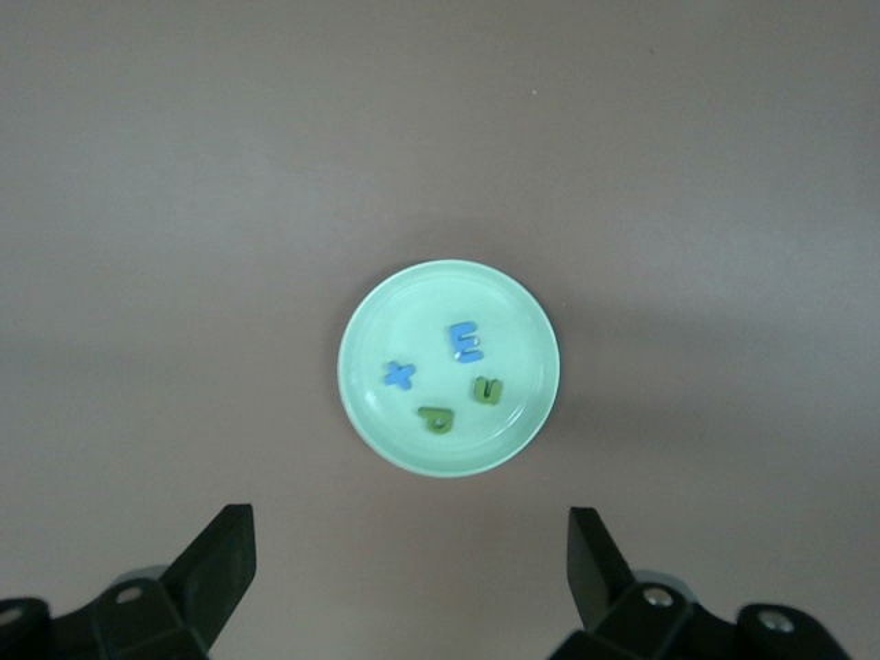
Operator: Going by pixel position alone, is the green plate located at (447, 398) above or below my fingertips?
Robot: above
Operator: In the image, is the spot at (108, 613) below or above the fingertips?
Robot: below
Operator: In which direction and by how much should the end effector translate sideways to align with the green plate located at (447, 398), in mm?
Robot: right: 13
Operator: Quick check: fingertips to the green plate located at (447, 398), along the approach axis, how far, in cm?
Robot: 34.6
